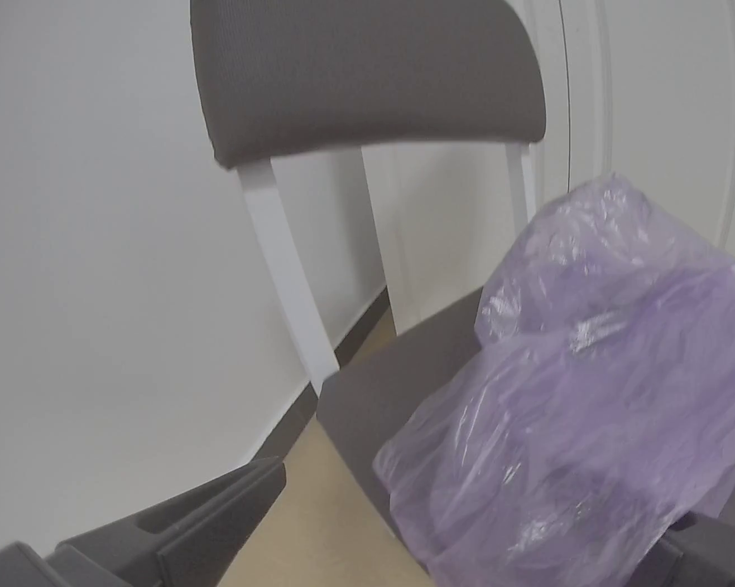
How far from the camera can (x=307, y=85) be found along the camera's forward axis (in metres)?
0.168

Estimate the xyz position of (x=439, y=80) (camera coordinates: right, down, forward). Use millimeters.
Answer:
(54, -183, 212)

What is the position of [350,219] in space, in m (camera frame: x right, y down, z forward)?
(-0.057, -0.241, 0.938)

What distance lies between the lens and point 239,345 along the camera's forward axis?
0.595 metres

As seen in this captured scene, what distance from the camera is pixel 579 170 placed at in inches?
15.99

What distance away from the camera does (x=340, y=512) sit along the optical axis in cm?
50.7

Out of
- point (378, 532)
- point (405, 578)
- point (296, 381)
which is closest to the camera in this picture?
point (405, 578)

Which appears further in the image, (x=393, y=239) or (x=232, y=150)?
(x=393, y=239)

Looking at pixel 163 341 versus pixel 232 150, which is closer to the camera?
pixel 232 150

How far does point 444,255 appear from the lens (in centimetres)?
60.2

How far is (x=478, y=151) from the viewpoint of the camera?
476 mm

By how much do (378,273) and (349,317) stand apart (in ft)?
0.763

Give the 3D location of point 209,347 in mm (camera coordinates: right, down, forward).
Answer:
(-313, 98, 536)

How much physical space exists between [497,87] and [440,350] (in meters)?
0.278

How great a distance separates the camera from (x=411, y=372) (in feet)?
0.741

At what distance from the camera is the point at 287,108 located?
0.168 metres

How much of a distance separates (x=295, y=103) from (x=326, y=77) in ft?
0.094

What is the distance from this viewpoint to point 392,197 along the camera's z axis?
0.591 meters

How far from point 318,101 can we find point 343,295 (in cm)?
74.9

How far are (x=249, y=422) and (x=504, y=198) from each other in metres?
0.709

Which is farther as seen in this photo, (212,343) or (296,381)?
(296,381)

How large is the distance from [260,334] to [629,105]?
84.9 centimetres

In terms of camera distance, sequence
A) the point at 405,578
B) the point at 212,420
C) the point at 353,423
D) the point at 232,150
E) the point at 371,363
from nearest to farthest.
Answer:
the point at 232,150, the point at 353,423, the point at 371,363, the point at 405,578, the point at 212,420
